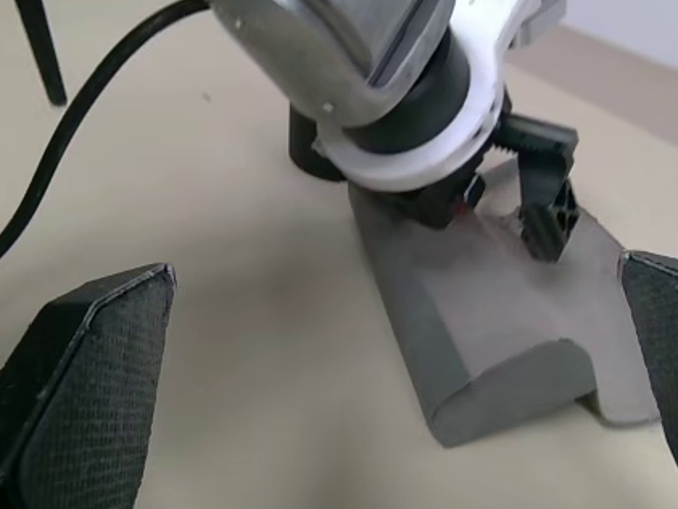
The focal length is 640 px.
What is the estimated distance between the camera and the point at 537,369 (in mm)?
205

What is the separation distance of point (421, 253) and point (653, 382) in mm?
164

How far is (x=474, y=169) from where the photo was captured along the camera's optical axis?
23.8 centimetres

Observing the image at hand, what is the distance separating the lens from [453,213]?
25.2 centimetres

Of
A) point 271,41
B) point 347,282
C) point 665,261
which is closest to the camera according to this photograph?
point 665,261

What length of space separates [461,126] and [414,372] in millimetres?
89

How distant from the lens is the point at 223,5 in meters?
0.153

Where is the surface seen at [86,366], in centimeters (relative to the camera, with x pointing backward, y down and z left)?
(-6.9, 1.2, 2.7)

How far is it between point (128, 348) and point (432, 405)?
0.151 metres

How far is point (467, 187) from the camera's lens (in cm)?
24.8

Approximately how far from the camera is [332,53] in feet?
0.517

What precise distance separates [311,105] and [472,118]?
0.057 metres

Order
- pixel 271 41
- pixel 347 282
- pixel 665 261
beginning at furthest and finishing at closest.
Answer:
pixel 347 282, pixel 271 41, pixel 665 261

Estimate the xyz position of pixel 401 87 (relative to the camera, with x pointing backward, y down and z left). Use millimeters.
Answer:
(-180, -47, -18)

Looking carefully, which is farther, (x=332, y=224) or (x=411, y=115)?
(x=332, y=224)

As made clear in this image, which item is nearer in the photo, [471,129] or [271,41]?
[271,41]

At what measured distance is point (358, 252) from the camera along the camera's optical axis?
303mm

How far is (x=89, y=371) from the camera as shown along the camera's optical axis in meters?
0.070

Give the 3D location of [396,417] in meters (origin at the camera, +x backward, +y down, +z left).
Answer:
(-0.223, 0.057, -0.020)

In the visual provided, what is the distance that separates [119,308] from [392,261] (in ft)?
0.627

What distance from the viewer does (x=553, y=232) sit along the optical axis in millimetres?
254

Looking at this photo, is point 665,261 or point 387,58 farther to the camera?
point 387,58

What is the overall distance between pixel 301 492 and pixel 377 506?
2.3 cm
